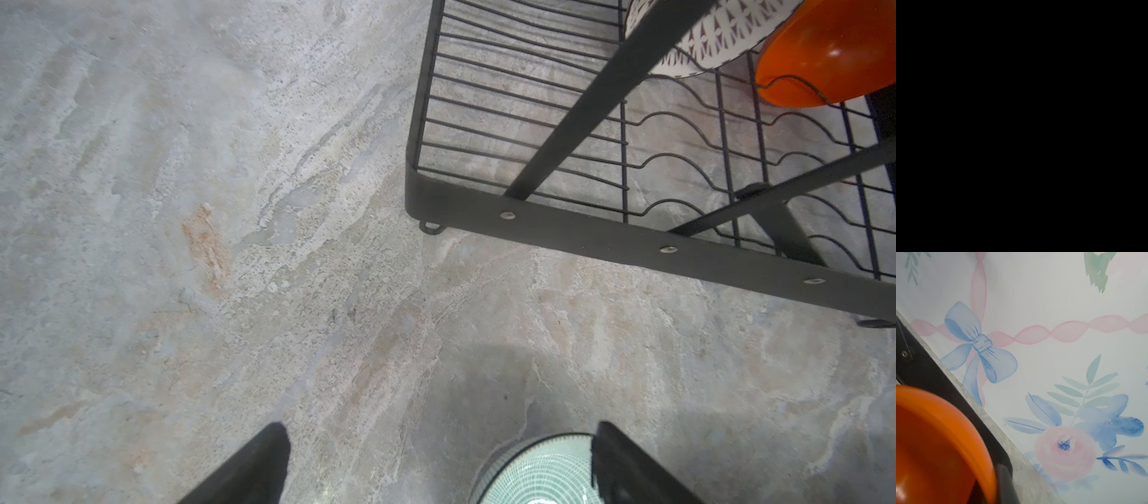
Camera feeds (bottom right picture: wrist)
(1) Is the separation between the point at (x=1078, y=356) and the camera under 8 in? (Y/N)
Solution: N.
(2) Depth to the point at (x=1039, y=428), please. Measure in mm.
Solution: 337 mm.
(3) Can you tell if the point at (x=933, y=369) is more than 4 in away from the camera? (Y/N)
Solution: Y.
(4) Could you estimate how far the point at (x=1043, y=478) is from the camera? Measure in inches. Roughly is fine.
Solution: 15 in.
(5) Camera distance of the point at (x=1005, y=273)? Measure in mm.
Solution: 234 mm.
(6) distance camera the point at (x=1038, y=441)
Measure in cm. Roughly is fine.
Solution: 35 cm.
